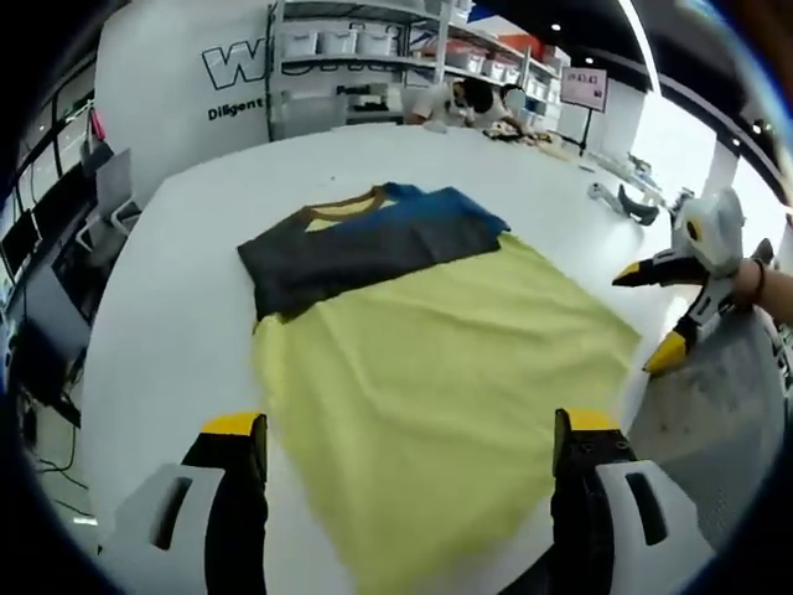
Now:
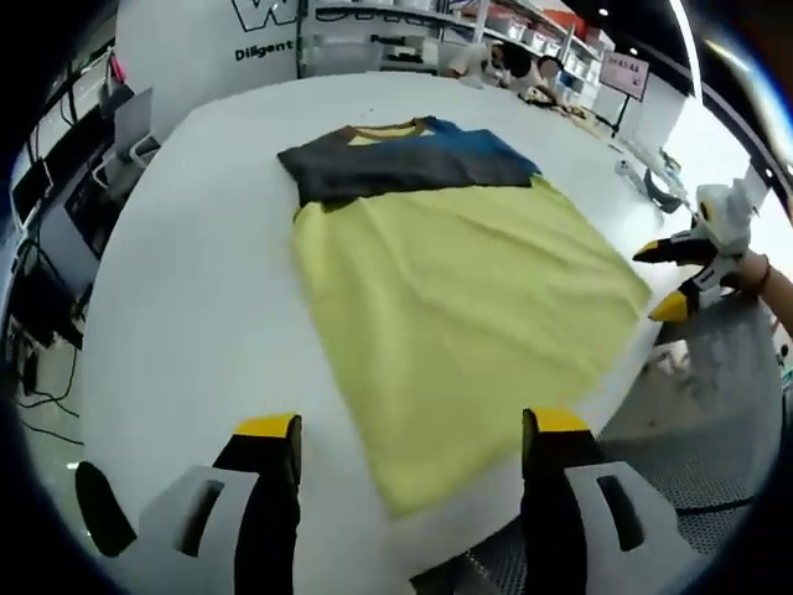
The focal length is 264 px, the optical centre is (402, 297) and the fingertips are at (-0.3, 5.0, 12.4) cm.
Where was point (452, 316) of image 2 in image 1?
[417, 428]
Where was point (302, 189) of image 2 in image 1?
[259, 297]
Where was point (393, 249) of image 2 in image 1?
[351, 360]
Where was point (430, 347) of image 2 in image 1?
[393, 463]
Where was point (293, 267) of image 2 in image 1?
[257, 385]
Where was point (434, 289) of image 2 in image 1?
[395, 401]
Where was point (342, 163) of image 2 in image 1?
[298, 259]
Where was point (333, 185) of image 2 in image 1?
[290, 290]
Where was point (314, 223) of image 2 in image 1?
[272, 339]
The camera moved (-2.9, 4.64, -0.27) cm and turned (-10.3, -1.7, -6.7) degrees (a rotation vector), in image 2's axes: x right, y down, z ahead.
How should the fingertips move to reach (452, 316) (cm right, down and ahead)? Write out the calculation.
In image 1: (417, 428)
Lens distortion: too large to triangulate
Estimated depth ≈ 18.0 cm
Right of the camera = (x - centre x) × depth / focal length = (452 - 402) × 18.0 / 264 = 3.4 cm
Down from the camera = (y - centre y) × depth / focal length = (316 - 297) × 18.0 / 264 = 1.3 cm
From the fingertips = (right, down, depth) - fingertips = (3.4, 1.3, 18.0) - (-0.3, 5.0, 12.4) = (3.7, -3.7, 5.6) cm
Between the fingers? no
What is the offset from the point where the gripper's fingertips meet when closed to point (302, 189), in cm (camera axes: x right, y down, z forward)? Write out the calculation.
In image 1: (259, 297)
Lens distortion: too large to triangulate
Estimated depth ≈ 22.6 cm
Right of the camera ≈ -9.6 cm
Down from the camera ≈ -10.5 cm
From the fingertips = (right, down, depth) - fingertips = (-9.6, -10.5, 22.6) - (-0.3, 5.0, 12.4) = (-9.3, -15.5, 10.2) cm
Between the fingers? no
